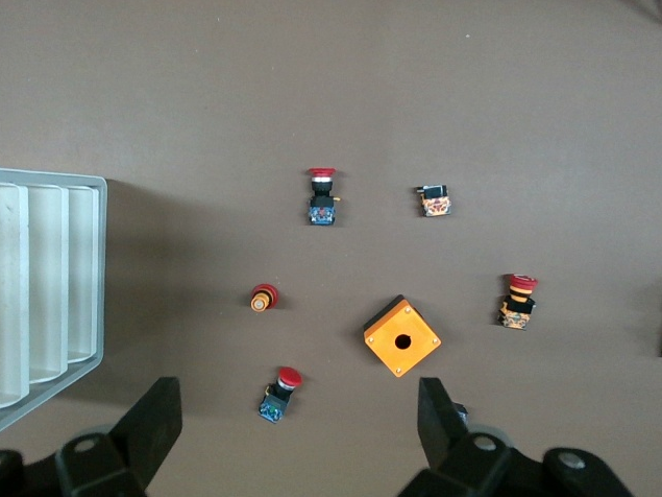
Prompt: Has pixel (535, 429) got more than 320 mm of space between it and the camera?
Options: Yes | No
Response: Yes

Prompt: Need depth of pixel (511, 166) from the camera.
Options: 269 mm | 568 mm
Response: 568 mm

Prompt: Kindly provide the distance between pixel (186, 28) and pixel (511, 166).
Options: 250 mm | 492 mm
Response: 492 mm

Prompt: How much distance lies between pixel (121, 96) and pixel (187, 339), point to point?
Options: 90 mm | 181 mm | 44 mm | 366 mm
Response: 366 mm

Prompt: Tell me the distance from the camera to pixel (201, 322).
Options: 423 mm | 612 mm
Response: 612 mm

